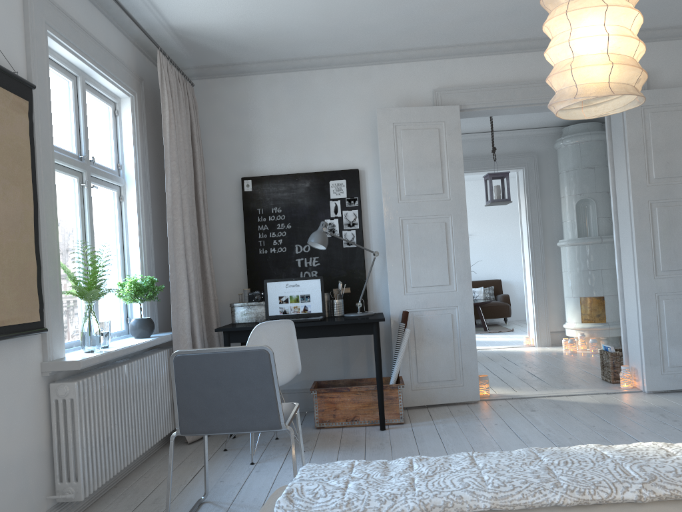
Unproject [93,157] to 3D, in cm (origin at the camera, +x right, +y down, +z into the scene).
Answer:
(-146, -65, 348)

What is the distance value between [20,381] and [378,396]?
2.23m

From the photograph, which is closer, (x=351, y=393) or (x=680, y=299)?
(x=351, y=393)

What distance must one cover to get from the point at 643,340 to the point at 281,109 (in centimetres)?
338

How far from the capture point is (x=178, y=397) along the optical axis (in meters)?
2.42

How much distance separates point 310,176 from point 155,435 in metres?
2.27

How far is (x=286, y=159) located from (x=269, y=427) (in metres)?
2.82

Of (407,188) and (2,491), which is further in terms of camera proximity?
(407,188)

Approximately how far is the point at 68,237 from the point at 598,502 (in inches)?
117

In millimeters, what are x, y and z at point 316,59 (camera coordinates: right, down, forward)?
(-199, -1651, 4711)

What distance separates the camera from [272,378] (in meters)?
2.39

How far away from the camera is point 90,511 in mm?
2862

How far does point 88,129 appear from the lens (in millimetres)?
3587

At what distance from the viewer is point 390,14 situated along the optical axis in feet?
13.2

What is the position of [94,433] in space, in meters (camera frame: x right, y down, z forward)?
(-1.20, 0.81, 2.87)

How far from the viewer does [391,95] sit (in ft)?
15.6

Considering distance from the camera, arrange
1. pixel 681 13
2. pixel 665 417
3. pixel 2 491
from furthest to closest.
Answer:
1. pixel 681 13
2. pixel 665 417
3. pixel 2 491

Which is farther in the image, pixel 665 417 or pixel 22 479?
pixel 665 417

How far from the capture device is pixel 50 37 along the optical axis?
9.76ft

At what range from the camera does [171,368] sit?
240cm

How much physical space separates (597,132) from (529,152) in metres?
0.89

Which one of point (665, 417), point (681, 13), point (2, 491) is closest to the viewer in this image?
point (2, 491)

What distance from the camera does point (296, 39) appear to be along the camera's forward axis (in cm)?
434
